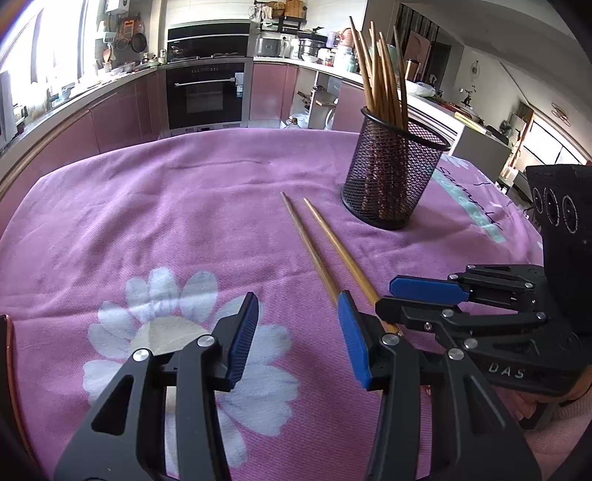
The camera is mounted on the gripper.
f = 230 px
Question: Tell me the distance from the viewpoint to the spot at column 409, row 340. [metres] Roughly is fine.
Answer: around 0.13 m

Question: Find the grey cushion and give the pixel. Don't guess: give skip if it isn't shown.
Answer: skip

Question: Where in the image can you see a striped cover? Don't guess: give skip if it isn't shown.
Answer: skip

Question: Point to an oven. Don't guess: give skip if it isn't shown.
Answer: column 205, row 93

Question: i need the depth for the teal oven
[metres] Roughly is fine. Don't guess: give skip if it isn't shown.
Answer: skip

